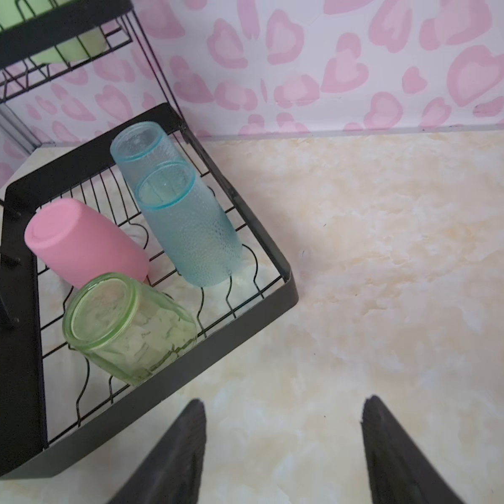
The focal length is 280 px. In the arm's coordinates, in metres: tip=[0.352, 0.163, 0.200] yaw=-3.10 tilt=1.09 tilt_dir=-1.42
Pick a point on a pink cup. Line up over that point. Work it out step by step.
Pink cup: at (74, 238)
Where the gripper would land: (323, 444)
Gap right in the image ≈ -0.212 m
Gap up in the image ≈ 0.155 m
Image right, in the arm's axes = (cos(yaw), sin(yaw)) = (cos(-3.10), sin(-3.10)) = (-0.999, -0.042)
Image up, in the arm's axes = (-sin(yaw), cos(yaw)) = (0.042, -0.999)
Move = gap right × image right + gap up × image up = -0.212 × (-0.999, -0.042) + 0.155 × (0.042, -0.999) = (0.218, -0.146) m
Target = tip + move = (0.352, 0.163) + (0.218, -0.146) = (0.570, 0.017) m
Length of the move = √(0.218² + (-0.146)²) = 0.262 m
Lined up before moving (within 0.02 m)? 0.262 ≥ 0.02, so no
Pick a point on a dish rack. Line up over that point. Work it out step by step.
Dish rack: at (60, 406)
Where the gripper would land: (323, 444)
Gap right in the image ≈ -0.266 m
Gap up in the image ≈ 0.036 m
Image right, in the arm's axes = (cos(yaw), sin(yaw)) = (cos(-3.10), sin(-3.10)) = (-0.999, -0.042)
Image up, in the arm's axes = (-sin(yaw), cos(yaw)) = (0.042, -0.999)
Move = gap right × image right + gap up × image up = -0.266 × (-0.999, -0.042) + 0.036 × (0.042, -0.999) = (0.267, -0.025) m
Target = tip + move = (0.352, 0.163) + (0.267, -0.025) = (0.619, 0.138) m
Length of the move = √(0.267² + (-0.025)²) = 0.268 m
Lined up before moving (within 0.02 m)? 0.268 ≥ 0.02, so no
